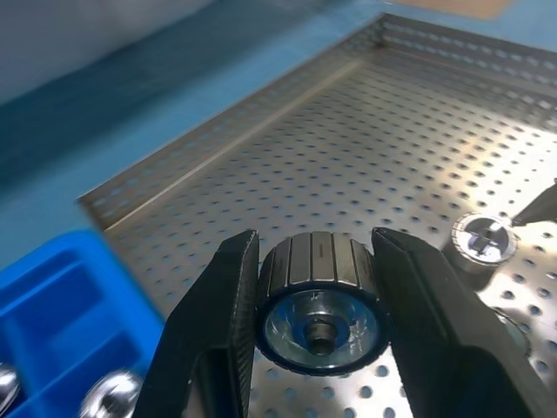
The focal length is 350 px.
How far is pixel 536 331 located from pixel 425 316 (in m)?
0.190

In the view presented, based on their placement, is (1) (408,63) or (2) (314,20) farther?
(2) (314,20)

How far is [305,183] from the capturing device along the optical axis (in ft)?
0.985

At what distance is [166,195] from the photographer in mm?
317

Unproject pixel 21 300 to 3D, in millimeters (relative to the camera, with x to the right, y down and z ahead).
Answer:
(-156, 54, 202)

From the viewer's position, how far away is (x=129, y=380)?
0.587 feet

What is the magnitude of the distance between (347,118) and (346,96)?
40mm

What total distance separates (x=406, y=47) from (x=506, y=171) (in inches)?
8.47

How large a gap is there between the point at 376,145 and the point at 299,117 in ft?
0.290

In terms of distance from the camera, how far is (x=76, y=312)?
217 mm

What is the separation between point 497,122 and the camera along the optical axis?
0.319 m

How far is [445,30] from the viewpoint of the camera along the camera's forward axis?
370 mm

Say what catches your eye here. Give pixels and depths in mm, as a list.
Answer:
- metal rollers (318, 295): 79 mm

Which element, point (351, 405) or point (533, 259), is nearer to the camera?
point (351, 405)

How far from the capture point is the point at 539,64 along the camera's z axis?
33.1 cm

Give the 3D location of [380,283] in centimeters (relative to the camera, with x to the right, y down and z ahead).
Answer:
(2.5, 1.8, 8.5)

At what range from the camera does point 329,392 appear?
0.632 ft
